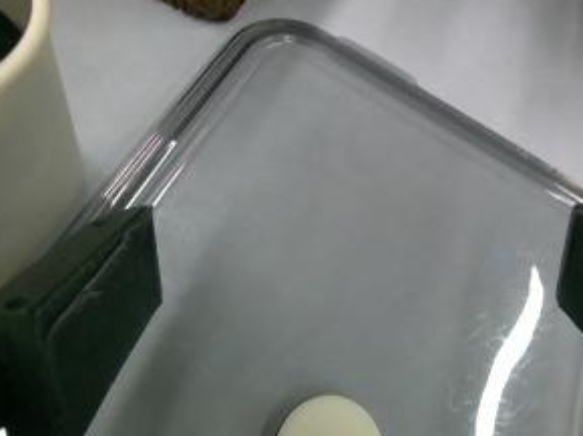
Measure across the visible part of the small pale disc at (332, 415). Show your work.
Real size ~ 2.6 cm
Endpoints: (288, 415), (370, 415)
Size in pixels = 370 - 288 = 82 px
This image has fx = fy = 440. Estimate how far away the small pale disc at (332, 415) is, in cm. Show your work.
Distance from the camera = focal length * real size / size in pixels = 440 * 2.6 / 82 = 14.0 cm
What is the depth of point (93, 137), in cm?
15.3
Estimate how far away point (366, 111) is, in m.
0.190
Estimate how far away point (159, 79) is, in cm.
16.9
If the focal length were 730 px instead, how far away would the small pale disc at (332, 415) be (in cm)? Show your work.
Distance from the camera = focal length * real size / size in pixels = 730 * 2.6 / 82 = 23.1 cm
